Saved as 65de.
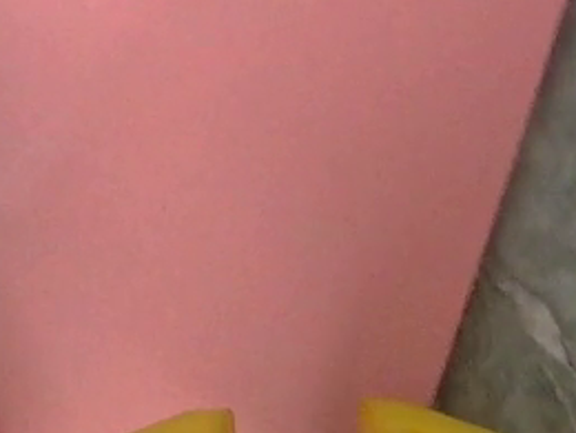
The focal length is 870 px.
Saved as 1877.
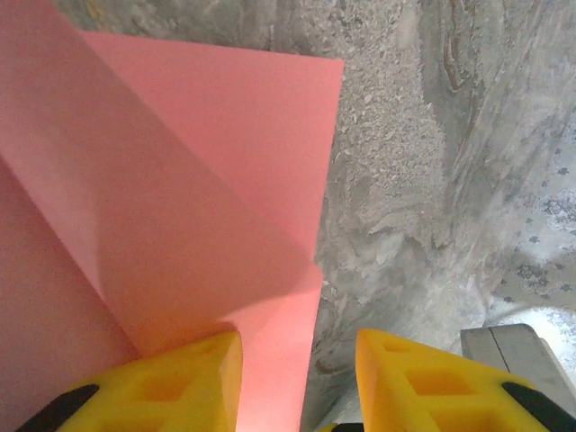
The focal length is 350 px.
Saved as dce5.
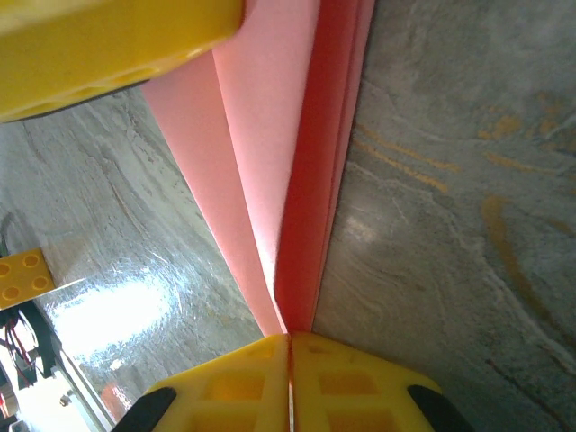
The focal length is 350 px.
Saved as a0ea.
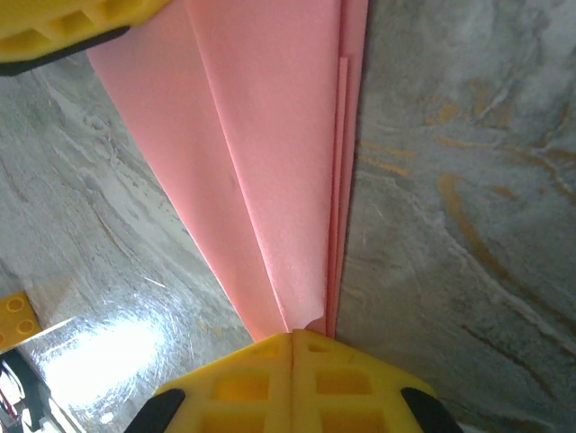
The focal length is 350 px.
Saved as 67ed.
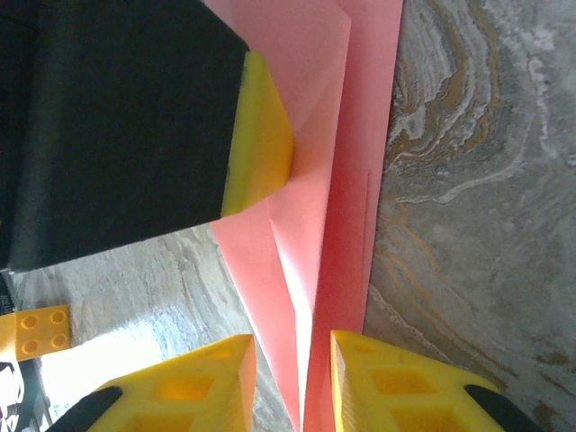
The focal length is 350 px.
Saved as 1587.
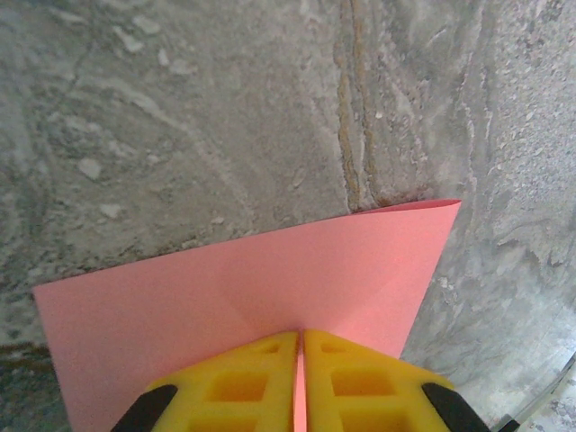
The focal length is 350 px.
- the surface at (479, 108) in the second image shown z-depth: 190 mm
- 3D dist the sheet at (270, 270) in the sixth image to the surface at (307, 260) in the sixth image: 10 mm
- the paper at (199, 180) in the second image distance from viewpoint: 72 mm
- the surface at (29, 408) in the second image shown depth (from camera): 61 mm
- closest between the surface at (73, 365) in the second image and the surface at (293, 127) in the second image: The surface at (73, 365) in the second image
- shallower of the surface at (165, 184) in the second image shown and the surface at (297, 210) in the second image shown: The surface at (165, 184) in the second image shown
